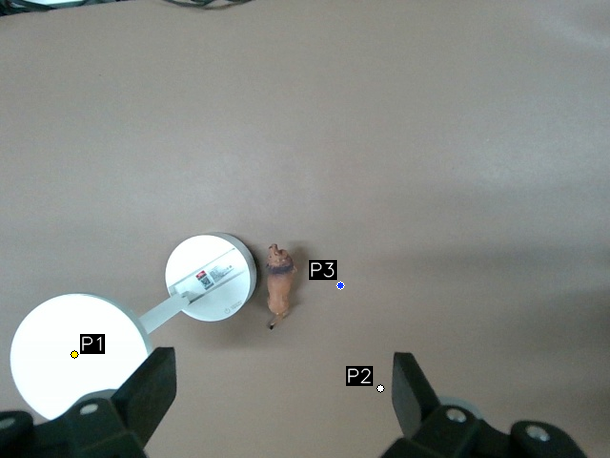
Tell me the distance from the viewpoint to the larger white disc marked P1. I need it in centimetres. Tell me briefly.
Depth: 31.4 centimetres.
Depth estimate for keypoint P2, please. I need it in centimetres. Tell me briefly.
Looks like 52.0 centimetres.
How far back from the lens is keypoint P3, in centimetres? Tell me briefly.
Depth: 51.0 centimetres.
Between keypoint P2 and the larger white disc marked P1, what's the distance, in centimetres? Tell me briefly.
Roughly 38.4 centimetres in a straight line.
